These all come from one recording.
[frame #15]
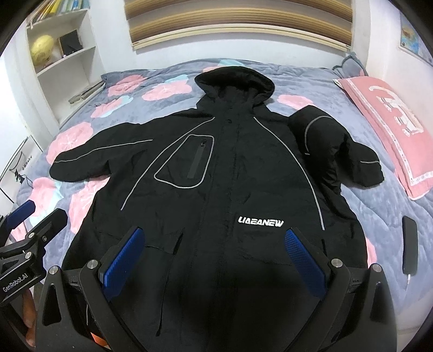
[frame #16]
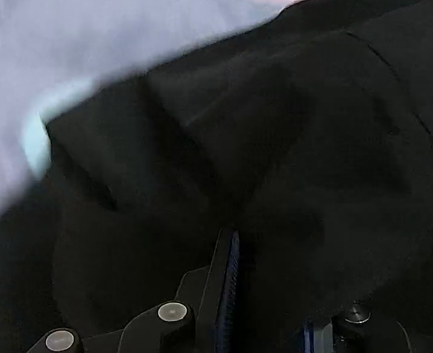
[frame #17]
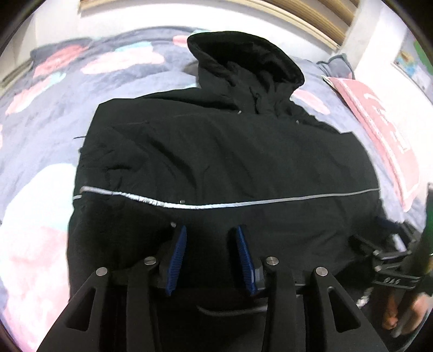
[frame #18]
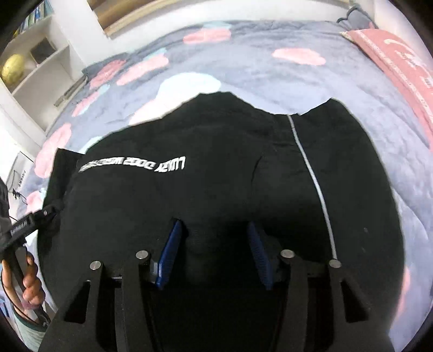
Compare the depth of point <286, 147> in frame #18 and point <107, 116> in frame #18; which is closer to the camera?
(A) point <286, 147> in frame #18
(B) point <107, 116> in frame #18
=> (A)
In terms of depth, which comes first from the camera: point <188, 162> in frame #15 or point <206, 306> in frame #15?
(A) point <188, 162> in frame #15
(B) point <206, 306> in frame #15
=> (B)
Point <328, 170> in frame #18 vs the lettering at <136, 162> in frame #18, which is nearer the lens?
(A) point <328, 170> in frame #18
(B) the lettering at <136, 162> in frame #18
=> (A)
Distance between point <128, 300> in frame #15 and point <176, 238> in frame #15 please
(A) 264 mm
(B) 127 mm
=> (B)
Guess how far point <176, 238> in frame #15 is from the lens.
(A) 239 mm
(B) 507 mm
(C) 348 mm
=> (A)
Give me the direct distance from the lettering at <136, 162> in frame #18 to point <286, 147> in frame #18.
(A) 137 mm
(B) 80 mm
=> (A)
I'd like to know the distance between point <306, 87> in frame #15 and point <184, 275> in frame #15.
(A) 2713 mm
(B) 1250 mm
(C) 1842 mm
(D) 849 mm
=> (D)
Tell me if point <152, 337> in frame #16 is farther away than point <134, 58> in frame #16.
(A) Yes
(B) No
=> (B)
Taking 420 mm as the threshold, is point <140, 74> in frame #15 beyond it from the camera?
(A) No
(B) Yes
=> (B)
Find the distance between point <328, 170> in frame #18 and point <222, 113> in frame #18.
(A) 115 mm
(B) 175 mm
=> (A)
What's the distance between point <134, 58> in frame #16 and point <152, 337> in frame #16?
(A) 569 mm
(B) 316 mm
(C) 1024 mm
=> (B)
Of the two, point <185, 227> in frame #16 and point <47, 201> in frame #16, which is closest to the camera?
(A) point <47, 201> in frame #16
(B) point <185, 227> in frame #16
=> (B)
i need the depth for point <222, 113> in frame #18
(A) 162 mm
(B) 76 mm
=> (A)
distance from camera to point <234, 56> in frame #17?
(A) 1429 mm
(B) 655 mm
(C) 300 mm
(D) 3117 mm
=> (C)
